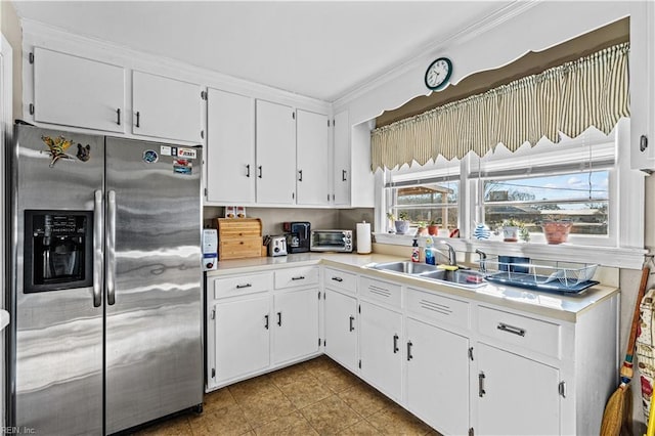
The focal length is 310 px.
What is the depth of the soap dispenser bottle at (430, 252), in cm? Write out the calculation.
Endpoints: (429, 236), (430, 265)
Real span ≈ 22.7 cm
Span in pixels = √((430 - 429)² + (265 - 236)²) = 29 px
Distance = focal length · real span / span in pixels = 310 · 22.7 / 29 = 242.7 cm
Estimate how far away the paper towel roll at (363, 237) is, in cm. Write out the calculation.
Endpoints: (363, 221), (364, 254)
Real span ≈ 33.1 cm
Span in pixels = √((364 - 363)² + (254 - 221)²) = 33 px
Distance = focal length · real span / span in pixels = 310 · 33.1 / 33 = 310.9 cm
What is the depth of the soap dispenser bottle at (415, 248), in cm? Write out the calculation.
Endpoints: (416, 238), (415, 262)
Real span ≈ 20.1 cm
Span in pixels = √((416 - 415)² + (262 - 238)²) = 24 px
Distance = focal length · real span / span in pixels = 310 · 20.1 / 24 = 259.6 cm
